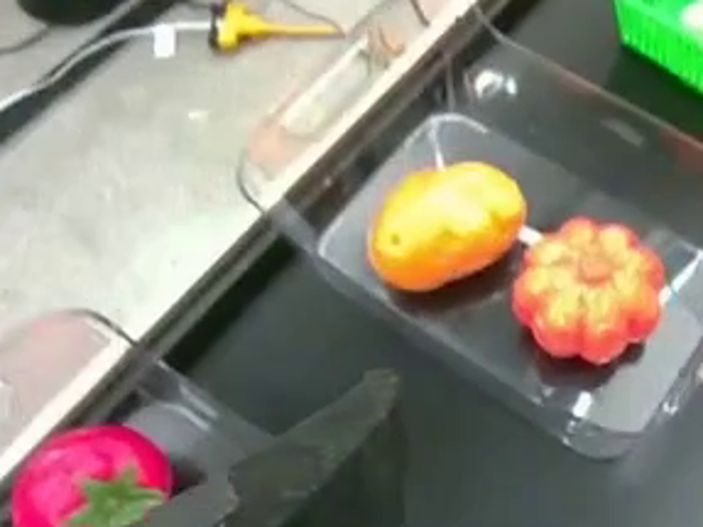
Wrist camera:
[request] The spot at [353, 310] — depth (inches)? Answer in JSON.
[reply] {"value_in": 19.3}
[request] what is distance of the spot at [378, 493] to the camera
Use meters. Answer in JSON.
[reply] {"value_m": 0.090}
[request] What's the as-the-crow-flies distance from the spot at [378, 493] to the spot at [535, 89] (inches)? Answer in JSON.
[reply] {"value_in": 17.7}
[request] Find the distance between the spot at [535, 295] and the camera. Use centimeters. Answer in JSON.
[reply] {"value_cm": 41.0}
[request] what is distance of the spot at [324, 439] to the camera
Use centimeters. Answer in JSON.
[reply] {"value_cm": 8.5}
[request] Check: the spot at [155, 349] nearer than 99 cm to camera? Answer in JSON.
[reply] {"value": true}
